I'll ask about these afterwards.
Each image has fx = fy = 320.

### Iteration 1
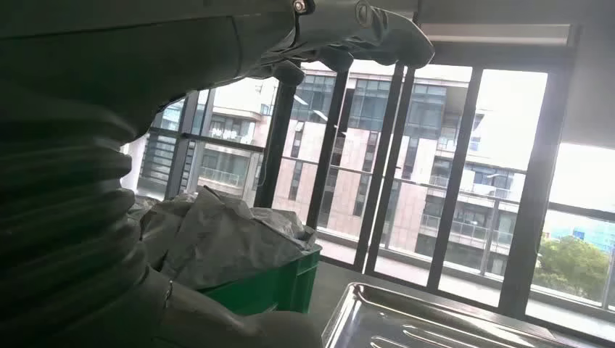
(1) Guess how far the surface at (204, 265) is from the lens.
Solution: Approximately 22.1cm

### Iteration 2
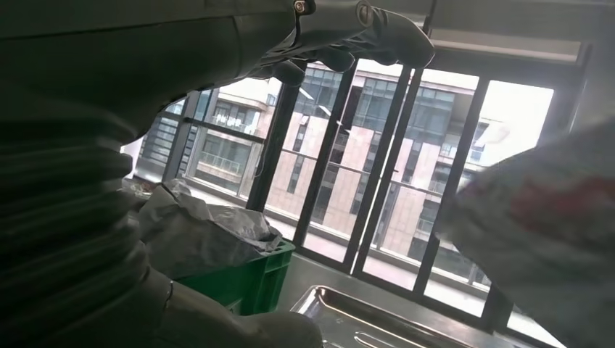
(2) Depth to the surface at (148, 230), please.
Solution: Approximately 22.1cm
